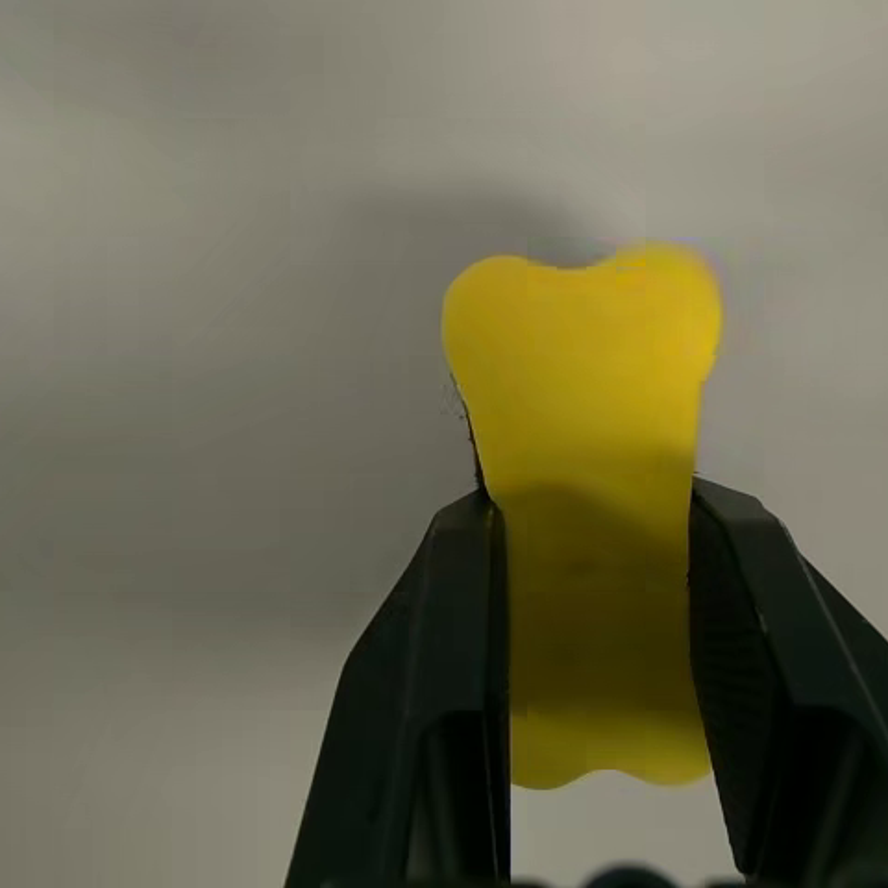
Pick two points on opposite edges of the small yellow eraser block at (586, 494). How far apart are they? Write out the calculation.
True size ~ 6.0 cm
Edge pixels: (580, 267), (594, 770)
Size in the image = sqrt((594 - 580)**2 + (770 - 267)**2) = 503 px
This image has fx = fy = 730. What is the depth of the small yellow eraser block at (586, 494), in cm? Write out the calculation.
Depth = focal length * true size / size in the image = 730 * 6.0 / 503 = 8.7 cm
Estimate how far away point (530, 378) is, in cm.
8.5
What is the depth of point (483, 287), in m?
0.086
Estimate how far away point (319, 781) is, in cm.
5.9
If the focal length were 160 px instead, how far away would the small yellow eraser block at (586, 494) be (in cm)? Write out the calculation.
Depth = focal length * true size / size in the image = 160 * 6.0 / 503 = 1.9 cm
